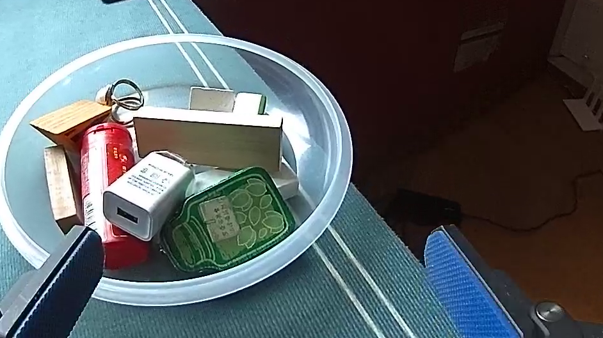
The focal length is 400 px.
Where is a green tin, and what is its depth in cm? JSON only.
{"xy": [230, 221], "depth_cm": 19.2}
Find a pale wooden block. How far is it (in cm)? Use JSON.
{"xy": [210, 138], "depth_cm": 22.5}
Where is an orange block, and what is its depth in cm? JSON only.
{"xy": [68, 120], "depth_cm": 23.6}
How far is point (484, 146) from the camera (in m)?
1.22
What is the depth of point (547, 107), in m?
1.41
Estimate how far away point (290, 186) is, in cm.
23.0
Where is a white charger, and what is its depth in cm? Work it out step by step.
Position in the image: (143, 192)
Endpoints: (123, 174), (175, 211)
Apparent size = sqrt((175 - 123)**2 + (211 - 174)**2) = 64 px
Physical size ~ 3.1 cm
Depth = focal length * physical size / apparent size = 400 * 3.1 / 64 = 19.4 cm
